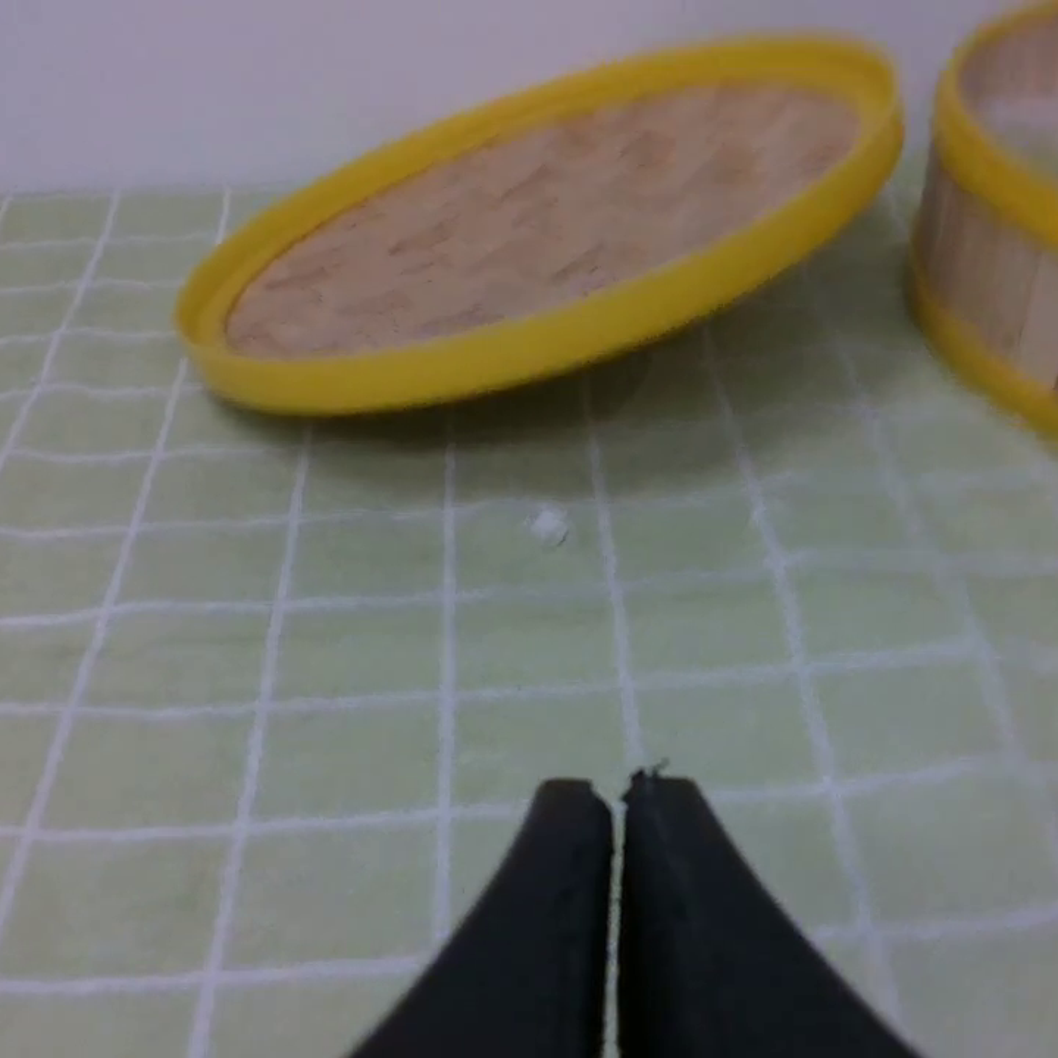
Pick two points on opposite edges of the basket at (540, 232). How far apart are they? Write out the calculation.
Real span ~ 24.4 cm
Opposite edges: (191, 359), (898, 104)
Apparent span = sqrt((898 - 191)**2 + (359 - 104)**2) = 752 px
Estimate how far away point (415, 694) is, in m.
0.350
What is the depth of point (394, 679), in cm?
35.4
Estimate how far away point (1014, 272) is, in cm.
42.9
